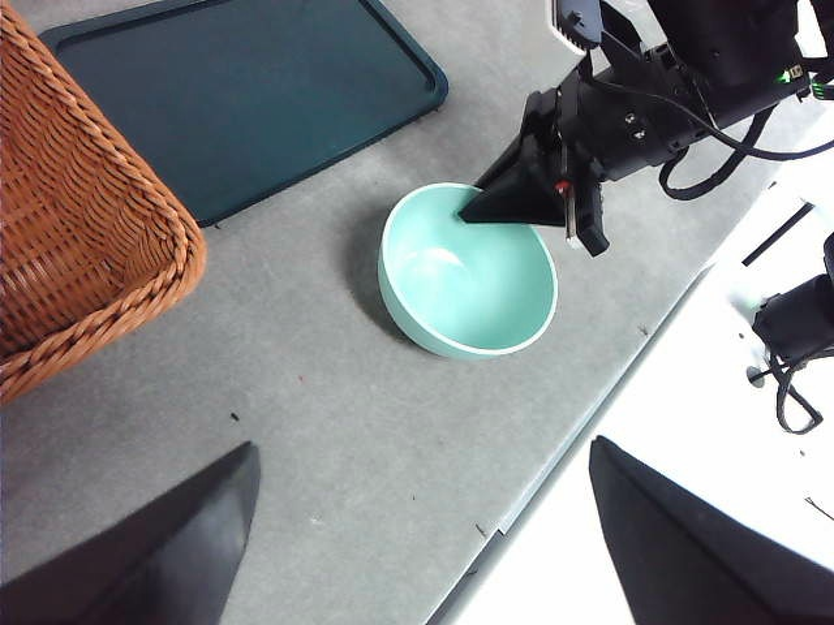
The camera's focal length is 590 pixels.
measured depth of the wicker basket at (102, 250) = 325mm
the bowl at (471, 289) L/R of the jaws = Right
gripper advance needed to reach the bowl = 298mm
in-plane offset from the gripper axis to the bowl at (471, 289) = 31mm to the right, then 61mm down
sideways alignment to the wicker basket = 178mm to the left
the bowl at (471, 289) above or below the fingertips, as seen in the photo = Above
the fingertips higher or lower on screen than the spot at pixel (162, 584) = Higher
